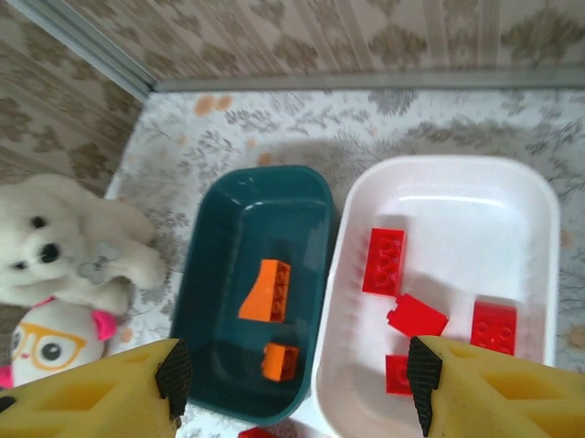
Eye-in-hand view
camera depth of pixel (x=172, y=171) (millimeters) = 554
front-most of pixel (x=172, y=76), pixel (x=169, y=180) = pixel (x=169, y=180)
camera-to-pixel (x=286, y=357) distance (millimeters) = 350
